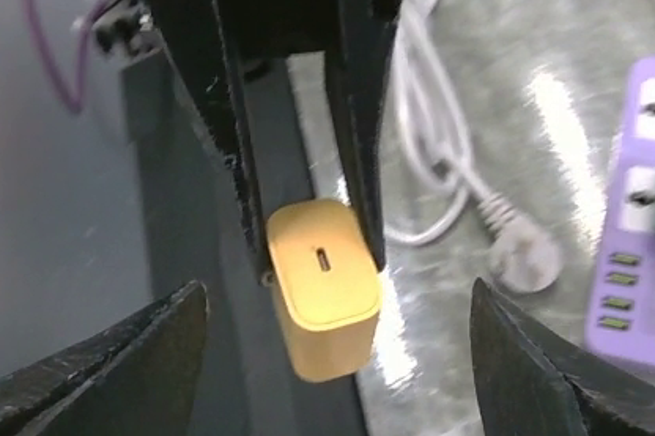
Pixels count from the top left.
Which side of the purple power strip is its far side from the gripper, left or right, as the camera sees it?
right

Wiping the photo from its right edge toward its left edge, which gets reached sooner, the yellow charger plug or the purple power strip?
the purple power strip

